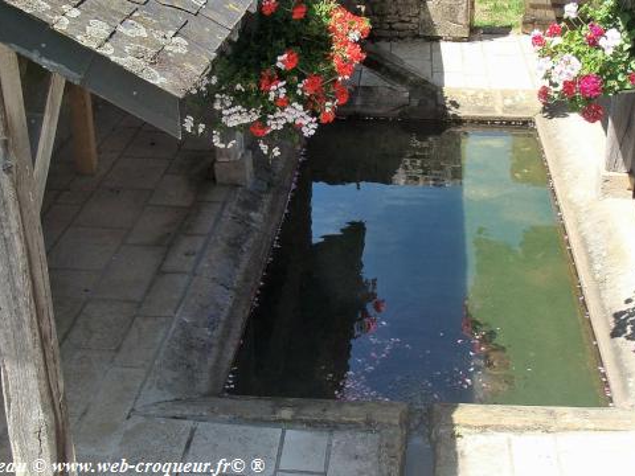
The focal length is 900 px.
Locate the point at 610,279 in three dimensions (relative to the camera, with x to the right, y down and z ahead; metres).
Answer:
(2.24, 0.32, 6.80)

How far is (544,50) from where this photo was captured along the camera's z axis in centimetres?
563

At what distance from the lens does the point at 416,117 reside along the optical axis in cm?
1053

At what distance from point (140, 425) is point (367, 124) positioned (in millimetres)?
5926

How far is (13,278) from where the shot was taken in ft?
11.3

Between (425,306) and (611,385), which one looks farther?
(425,306)

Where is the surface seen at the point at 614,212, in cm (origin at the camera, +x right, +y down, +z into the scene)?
(254, -22, 760)

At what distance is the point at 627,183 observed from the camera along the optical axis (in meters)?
7.73

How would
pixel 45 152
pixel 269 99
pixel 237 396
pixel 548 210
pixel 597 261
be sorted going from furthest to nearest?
1. pixel 548 210
2. pixel 597 261
3. pixel 237 396
4. pixel 269 99
5. pixel 45 152

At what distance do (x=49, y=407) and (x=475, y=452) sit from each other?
250cm

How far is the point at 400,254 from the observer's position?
7824mm

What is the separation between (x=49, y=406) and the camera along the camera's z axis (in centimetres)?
371

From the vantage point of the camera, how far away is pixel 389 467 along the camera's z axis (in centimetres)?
493

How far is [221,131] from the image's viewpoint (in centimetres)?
508

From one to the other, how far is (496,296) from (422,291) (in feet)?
1.96

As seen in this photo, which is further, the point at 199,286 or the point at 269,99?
the point at 199,286

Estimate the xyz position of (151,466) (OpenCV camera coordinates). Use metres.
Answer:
(-0.92, 1.26, 5.02)

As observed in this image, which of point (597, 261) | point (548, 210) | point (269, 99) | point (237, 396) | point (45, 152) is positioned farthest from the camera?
point (548, 210)

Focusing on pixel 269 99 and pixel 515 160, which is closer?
pixel 269 99

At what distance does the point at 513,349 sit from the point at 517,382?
15.6 inches

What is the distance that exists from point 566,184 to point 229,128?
452 cm

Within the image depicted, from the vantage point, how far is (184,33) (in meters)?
3.11

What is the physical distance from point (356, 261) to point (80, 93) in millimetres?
2806
